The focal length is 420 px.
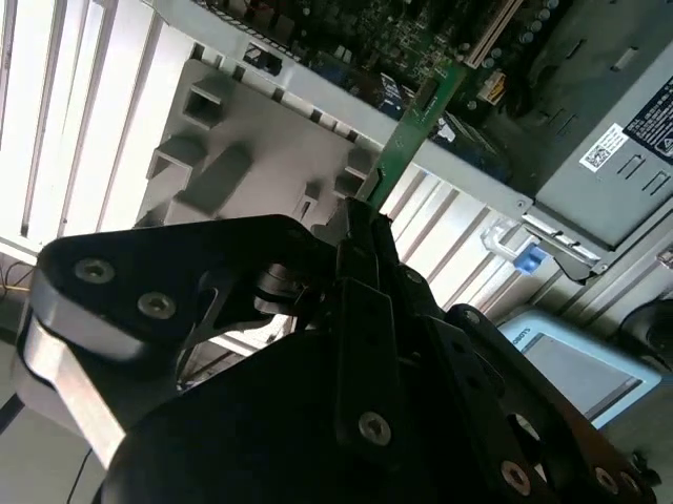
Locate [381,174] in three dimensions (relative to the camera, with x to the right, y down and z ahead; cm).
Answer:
(1.9, -3.0, 16.8)

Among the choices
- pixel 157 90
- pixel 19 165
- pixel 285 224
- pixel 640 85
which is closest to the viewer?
pixel 285 224

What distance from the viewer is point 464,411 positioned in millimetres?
76

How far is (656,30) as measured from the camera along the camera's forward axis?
8.58 inches

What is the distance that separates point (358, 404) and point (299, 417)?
0.01m

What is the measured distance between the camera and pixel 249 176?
16.65 inches

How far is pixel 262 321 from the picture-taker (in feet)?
0.36

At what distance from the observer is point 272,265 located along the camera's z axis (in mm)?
109

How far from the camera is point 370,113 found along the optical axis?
225mm

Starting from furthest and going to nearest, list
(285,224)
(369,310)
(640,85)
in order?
(640,85), (285,224), (369,310)

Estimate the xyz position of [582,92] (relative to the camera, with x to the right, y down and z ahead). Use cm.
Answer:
(15.2, -9.6, 25.4)

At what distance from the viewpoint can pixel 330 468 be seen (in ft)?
0.21

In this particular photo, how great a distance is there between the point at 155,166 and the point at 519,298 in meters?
0.42

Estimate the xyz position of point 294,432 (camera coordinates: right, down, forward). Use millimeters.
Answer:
(-6, 29, 66)

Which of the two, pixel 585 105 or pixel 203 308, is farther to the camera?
pixel 585 105

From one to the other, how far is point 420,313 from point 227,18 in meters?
0.20

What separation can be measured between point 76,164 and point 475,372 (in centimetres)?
47.3

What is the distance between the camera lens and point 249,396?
0.225 ft

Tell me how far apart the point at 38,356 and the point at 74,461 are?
194.7 cm

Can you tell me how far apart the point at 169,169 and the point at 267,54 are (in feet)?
0.82

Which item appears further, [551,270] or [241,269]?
[551,270]

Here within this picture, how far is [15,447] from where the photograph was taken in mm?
1492

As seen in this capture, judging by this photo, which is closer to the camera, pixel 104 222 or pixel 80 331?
pixel 80 331
